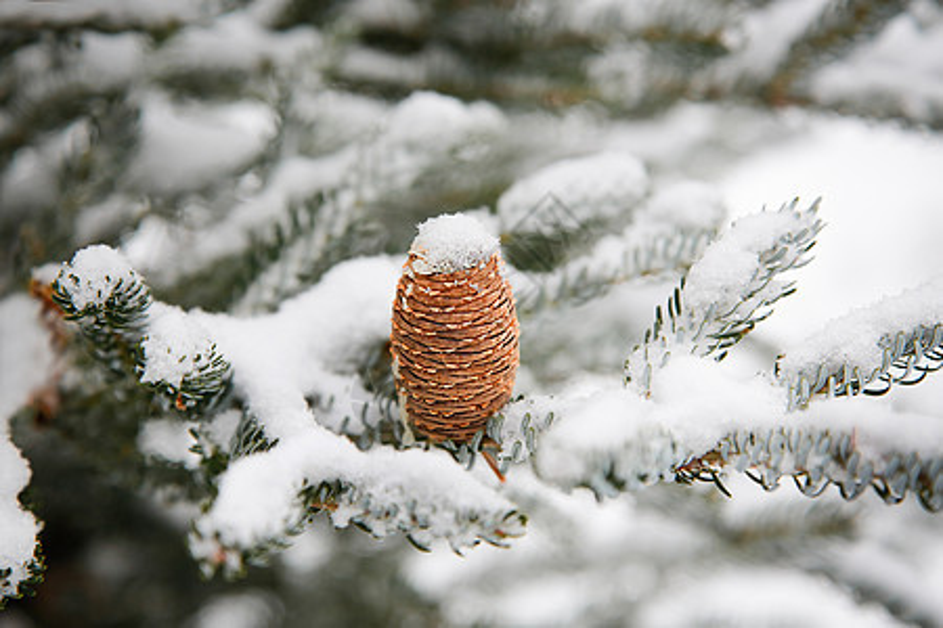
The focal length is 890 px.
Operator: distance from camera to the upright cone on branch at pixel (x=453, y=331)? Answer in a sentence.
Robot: The camera is separated from the upright cone on branch at pixel (x=453, y=331) by 0.367 meters.
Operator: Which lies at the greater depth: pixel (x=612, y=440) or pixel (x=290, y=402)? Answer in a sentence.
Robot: Of the two, pixel (x=612, y=440) and pixel (x=290, y=402), the farther is pixel (x=290, y=402).
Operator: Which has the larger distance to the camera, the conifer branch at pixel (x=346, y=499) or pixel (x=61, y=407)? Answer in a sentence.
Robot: Looking at the conifer branch at pixel (x=346, y=499) and pixel (x=61, y=407), the one further back is pixel (x=61, y=407).
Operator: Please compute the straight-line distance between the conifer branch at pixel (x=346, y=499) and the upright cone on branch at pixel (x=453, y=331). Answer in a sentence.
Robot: Going straight from the conifer branch at pixel (x=346, y=499) to the upright cone on branch at pixel (x=453, y=331) covers 0.080 meters.
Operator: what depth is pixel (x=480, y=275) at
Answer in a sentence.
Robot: The camera's distance to pixel (x=480, y=275) comes out to 0.361 meters.
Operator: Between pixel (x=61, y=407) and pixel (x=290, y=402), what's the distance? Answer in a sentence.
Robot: The 3D distance between pixel (x=61, y=407) and pixel (x=290, y=402) comes to 0.168 meters.
